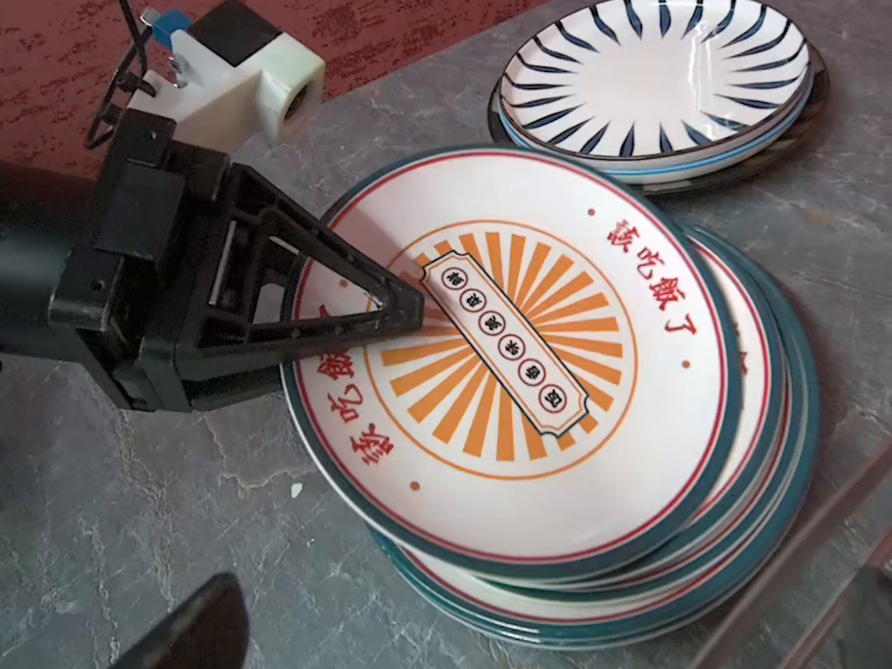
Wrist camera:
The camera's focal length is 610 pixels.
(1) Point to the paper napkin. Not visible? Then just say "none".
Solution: none
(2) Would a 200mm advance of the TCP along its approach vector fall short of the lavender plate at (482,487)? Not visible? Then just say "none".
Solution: none
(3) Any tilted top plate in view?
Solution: Yes.
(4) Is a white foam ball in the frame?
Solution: No.
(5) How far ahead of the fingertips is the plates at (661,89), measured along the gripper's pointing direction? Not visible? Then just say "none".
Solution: 350mm.
